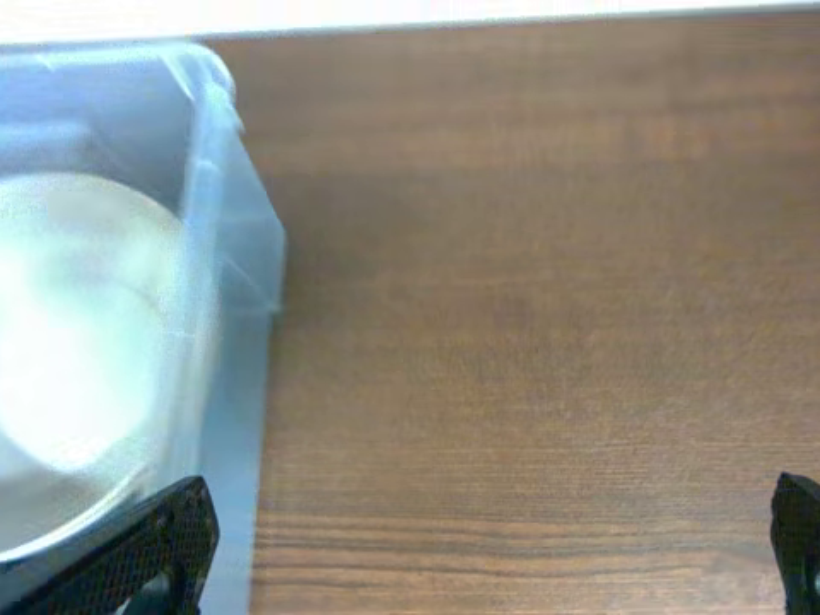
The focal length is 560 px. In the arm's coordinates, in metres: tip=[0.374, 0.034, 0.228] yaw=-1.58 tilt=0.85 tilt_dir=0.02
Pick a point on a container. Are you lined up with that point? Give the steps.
Container: at (115, 113)
Where the gripper would land if lowered vertically: (493, 539)
Error right in the image: about -0.204 m
Error up in the image: about 0.207 m
Image right, in the arm's axes = (cos(yaw), sin(yaw)) = (cos(-1.58), sin(-1.58)) = (-0.009, -1.000)
Image up, in the arm's axes = (-sin(yaw), cos(yaw)) = (1.000, -0.009)
Move = error right * image right + error up * image up = -0.204 * (-0.009, -1.000) + 0.207 * (1.000, -0.009) = (0.209, 0.202) m
Target = tip + move = (0.374, 0.034) + (0.209, 0.202) = (0.583, 0.236) m
Distance to move = sqrt(0.209^2 + 0.202^2) = 0.291 m
Lined up (within 0.02 m)? 0.291 >= 0.02, so no
